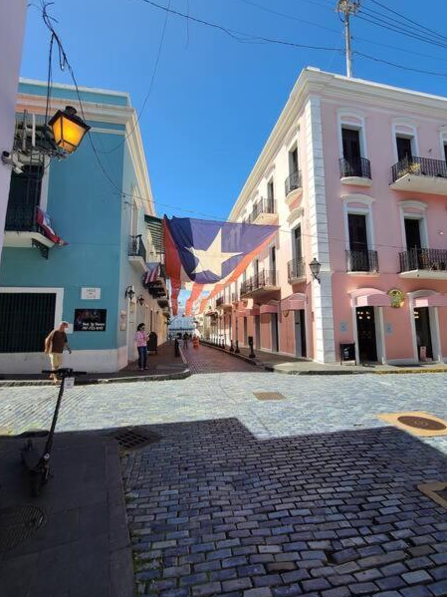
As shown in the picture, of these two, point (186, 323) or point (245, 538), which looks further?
point (186, 323)

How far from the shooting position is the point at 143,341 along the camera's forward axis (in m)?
11.3

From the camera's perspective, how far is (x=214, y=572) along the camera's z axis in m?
2.10

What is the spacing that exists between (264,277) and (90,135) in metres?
11.1

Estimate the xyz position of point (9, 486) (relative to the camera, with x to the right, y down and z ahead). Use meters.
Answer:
(-2.00, 1.75, 3.07)

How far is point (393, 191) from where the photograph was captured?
45.4 feet

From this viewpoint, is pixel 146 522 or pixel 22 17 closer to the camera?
pixel 146 522

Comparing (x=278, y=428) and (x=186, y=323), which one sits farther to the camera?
(x=186, y=323)

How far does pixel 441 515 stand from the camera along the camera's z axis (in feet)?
8.70

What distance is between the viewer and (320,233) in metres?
12.8

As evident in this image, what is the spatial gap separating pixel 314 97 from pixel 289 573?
15726 mm

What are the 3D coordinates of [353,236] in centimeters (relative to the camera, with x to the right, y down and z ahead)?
(561, -268, 1349)

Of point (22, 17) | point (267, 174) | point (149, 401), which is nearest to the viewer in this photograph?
point (22, 17)

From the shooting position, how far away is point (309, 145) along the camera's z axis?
13396 mm

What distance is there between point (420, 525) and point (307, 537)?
3.07ft

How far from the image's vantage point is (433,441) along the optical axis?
171 inches

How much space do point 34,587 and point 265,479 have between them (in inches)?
82.4

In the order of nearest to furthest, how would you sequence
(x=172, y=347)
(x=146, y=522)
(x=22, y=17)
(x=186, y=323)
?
(x=146, y=522)
(x=22, y=17)
(x=172, y=347)
(x=186, y=323)

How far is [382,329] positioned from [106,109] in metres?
13.6

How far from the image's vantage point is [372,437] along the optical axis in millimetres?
4515

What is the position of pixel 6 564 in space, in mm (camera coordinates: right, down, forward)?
(-1365, 1668, 2083)

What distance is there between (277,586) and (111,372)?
9535mm

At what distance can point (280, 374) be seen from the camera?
1096cm
